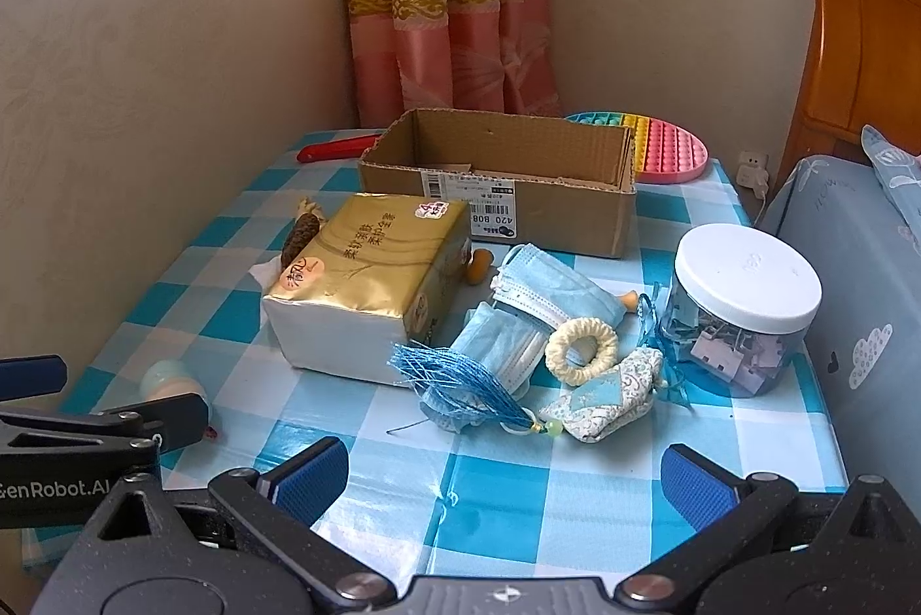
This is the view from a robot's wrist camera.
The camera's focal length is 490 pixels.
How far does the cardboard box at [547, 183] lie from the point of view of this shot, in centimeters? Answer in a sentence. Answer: Along the camera's viewing axis, the cardboard box at [547, 183] is 35.7 centimeters out.
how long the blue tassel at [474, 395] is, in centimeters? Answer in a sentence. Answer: Measured along its longest side, the blue tassel at [474, 395] is about 8.5 centimeters.
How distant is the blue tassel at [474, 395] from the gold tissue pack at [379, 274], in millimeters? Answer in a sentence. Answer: A string stretched from the gold tissue pack at [379, 274] to the blue tassel at [474, 395] would measure 92 millimeters.
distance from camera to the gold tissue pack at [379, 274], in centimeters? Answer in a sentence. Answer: The gold tissue pack at [379, 274] is at a depth of 27.9 centimeters.
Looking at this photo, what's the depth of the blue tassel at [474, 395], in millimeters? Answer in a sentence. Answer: Looking through the camera, the blue tassel at [474, 395] is about 253 millimeters away.
